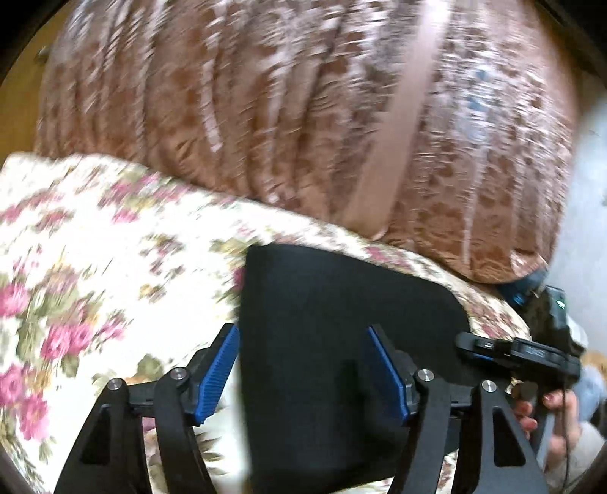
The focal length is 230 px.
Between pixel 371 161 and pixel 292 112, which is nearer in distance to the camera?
pixel 292 112

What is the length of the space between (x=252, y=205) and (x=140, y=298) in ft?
1.212

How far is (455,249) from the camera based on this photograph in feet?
2.151

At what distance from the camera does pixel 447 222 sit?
0.628 meters

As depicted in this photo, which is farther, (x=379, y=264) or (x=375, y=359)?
(x=379, y=264)

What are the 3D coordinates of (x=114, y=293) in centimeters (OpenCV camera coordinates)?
(-19.1, 2.9, 18.0)

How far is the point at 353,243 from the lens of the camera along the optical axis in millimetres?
550

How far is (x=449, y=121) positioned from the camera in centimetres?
47.0

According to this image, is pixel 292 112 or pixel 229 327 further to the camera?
pixel 292 112

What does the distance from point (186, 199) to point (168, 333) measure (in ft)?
1.103

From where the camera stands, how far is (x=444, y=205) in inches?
24.00

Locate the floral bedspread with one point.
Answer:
(95, 266)

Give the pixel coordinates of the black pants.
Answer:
(341,334)

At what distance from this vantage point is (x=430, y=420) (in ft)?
0.163

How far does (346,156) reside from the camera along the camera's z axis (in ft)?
1.669

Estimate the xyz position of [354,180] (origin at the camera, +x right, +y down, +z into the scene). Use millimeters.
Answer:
(129, -208, 542)

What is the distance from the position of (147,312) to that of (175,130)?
1.479 ft

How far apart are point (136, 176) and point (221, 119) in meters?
0.245

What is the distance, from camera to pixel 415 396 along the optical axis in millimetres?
63
